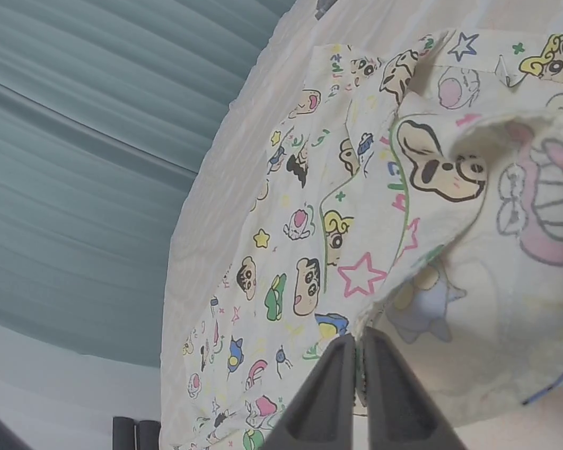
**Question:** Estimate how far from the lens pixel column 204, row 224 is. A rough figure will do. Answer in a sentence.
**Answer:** The photo places pixel column 204, row 224 at a depth of 74 centimetres.

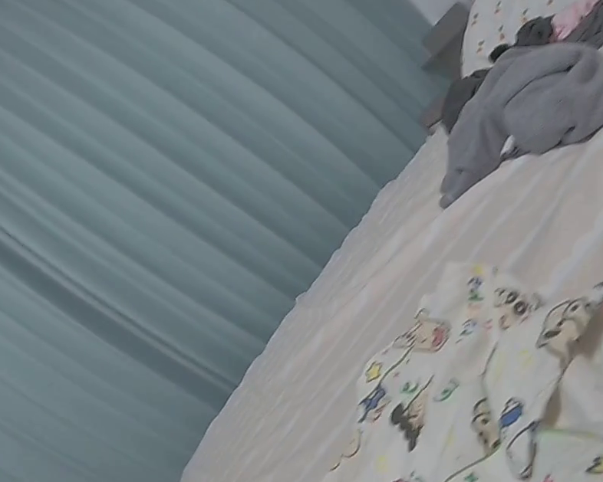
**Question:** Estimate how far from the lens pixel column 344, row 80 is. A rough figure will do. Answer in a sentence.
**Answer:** The photo places pixel column 344, row 80 at a depth of 163 centimetres.

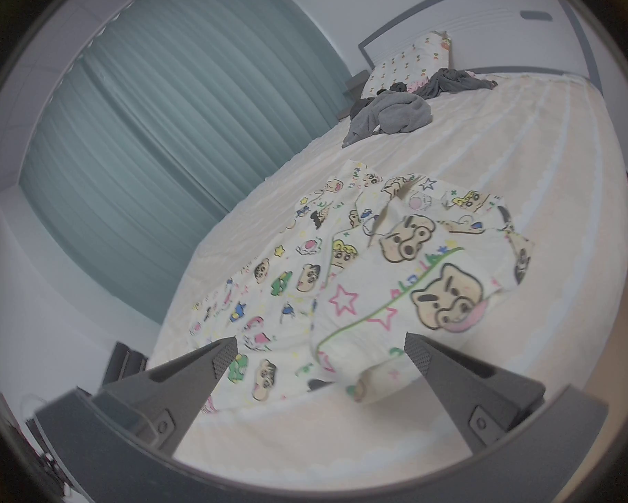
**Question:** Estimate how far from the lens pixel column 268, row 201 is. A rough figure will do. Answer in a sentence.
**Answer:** The photo places pixel column 268, row 201 at a depth of 70 centimetres.

